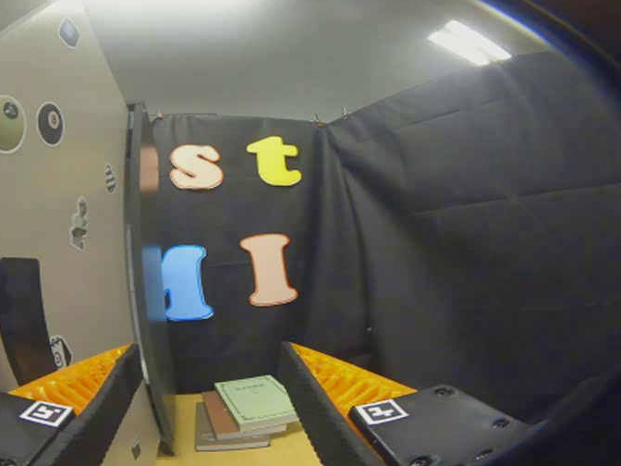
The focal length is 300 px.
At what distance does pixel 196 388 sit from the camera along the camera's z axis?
2.873 ft

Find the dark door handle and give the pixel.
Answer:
[20, 318]

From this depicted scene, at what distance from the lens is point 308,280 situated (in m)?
1.05

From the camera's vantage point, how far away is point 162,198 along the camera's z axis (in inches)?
33.93

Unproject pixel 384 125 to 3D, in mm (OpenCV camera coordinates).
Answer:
(266, -388, 921)

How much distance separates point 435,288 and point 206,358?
77.3 cm

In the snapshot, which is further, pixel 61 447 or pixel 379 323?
pixel 379 323

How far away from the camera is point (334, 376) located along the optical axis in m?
0.12

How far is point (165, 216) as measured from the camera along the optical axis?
86.0 cm

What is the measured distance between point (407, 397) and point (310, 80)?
1411 mm

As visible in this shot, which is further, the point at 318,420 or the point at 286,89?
the point at 286,89

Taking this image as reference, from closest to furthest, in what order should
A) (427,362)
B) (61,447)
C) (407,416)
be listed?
(61,447)
(407,416)
(427,362)

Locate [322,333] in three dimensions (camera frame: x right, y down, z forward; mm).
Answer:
(63, 397, 1047)

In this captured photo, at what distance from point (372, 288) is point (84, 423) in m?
1.00

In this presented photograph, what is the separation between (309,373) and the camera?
117 mm

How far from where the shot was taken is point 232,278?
93.7 cm

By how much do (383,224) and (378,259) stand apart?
0.418 ft

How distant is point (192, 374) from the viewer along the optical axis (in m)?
0.87
